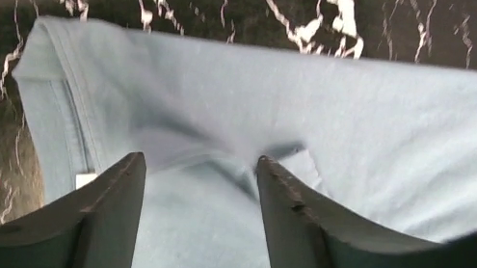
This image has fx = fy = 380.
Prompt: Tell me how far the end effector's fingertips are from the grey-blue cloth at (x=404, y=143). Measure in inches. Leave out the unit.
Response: 8.1

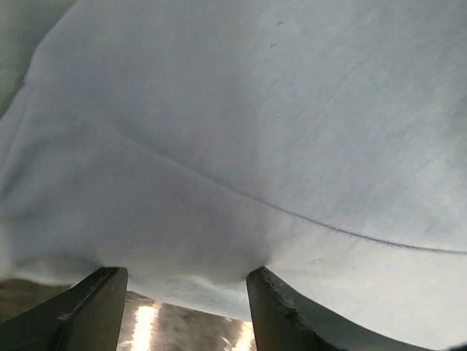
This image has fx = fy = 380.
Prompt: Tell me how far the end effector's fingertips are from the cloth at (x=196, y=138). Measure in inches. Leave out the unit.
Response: 2.2

